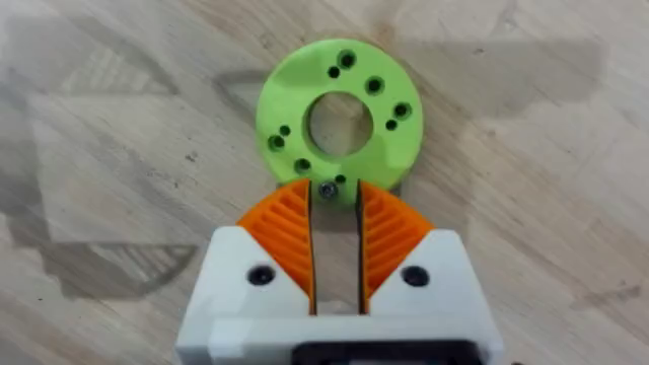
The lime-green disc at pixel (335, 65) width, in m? approximately 0.086 metres
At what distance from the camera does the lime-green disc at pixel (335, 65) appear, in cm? approximately 18.2 centimetres
